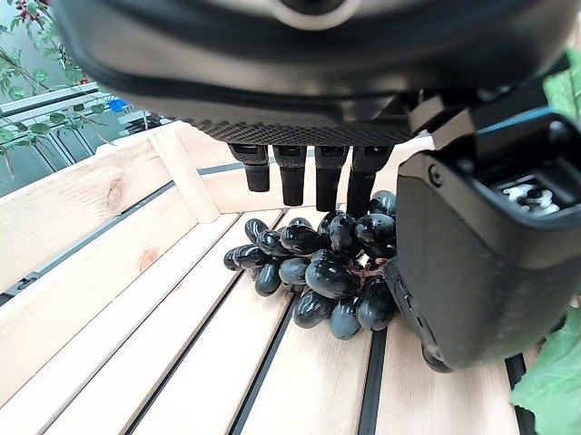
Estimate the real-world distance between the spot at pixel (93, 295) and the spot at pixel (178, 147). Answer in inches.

7.7 inches.

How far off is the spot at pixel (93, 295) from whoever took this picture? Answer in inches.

10.9 inches.

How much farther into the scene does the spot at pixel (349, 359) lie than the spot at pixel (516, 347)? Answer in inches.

4.0 inches.

